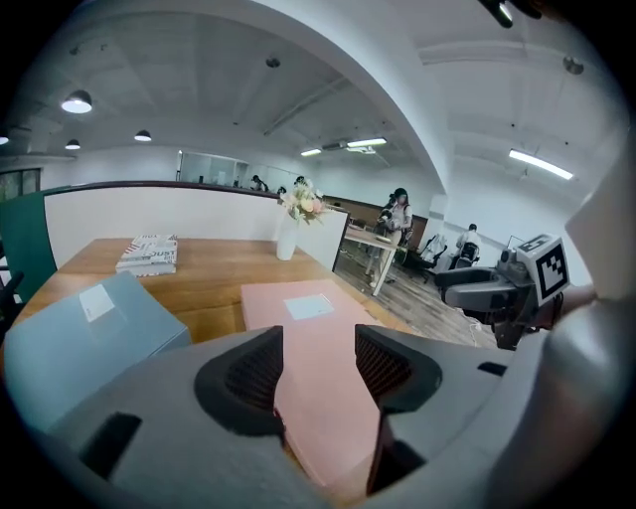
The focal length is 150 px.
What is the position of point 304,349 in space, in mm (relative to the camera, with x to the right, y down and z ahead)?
(-18, 135, 187)

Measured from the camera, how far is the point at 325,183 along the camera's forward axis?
6.172 m

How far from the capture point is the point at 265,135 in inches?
181.68

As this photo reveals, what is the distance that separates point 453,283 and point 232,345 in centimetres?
31.4

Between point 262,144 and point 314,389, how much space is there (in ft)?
21.747

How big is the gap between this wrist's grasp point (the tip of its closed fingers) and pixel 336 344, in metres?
0.132

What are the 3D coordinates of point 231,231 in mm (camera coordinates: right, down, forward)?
(-409, -103, 652)

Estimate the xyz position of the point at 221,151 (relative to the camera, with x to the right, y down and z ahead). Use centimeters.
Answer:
(-331.2, -350.0, 406.7)

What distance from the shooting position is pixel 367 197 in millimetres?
4837

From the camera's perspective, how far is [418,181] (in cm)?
354.9

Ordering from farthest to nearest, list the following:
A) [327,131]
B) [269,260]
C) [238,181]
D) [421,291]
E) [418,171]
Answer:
[238,181]
[327,131]
[418,171]
[421,291]
[269,260]

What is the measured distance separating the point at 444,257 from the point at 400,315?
8.063ft

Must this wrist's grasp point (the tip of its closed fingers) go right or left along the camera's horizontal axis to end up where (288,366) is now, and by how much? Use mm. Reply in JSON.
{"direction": "left", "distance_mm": 43}

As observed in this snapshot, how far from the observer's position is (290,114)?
128.52 inches

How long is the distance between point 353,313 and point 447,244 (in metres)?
4.240

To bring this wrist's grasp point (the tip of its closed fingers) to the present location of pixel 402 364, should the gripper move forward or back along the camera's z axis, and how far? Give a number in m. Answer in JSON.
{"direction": "back", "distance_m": 0.061}

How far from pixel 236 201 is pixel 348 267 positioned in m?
2.541

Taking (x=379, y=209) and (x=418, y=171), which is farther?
(x=379, y=209)

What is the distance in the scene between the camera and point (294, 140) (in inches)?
198.33

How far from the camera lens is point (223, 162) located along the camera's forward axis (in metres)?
4.374

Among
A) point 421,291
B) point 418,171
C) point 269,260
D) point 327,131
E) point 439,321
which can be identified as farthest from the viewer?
point 327,131

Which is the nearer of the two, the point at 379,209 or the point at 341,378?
the point at 341,378

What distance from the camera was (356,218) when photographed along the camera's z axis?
514.8 centimetres

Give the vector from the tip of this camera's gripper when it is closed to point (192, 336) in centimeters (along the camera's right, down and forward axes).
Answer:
(-22.4, 9.1, 8.4)

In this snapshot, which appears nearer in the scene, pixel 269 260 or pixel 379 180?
pixel 269 260

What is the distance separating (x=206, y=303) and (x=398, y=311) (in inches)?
84.71

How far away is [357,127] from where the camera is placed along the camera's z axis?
3.316m
